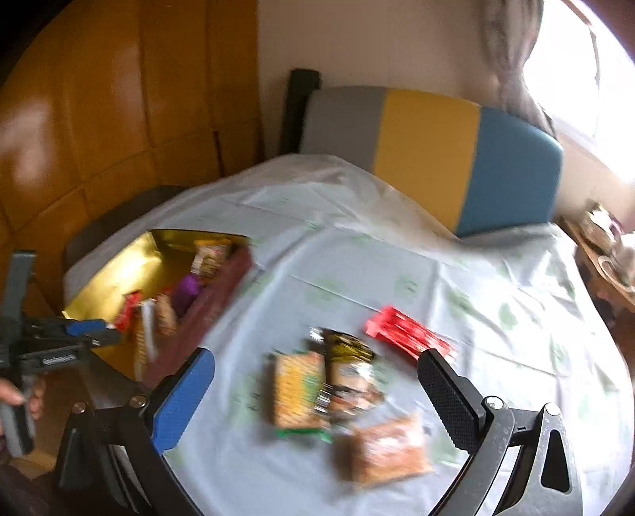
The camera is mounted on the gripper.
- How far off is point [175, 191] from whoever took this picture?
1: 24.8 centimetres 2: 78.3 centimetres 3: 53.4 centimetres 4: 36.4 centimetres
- 2
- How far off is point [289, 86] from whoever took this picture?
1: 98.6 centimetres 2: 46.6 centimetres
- 1
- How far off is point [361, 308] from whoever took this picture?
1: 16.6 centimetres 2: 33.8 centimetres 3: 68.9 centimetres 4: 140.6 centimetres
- 2
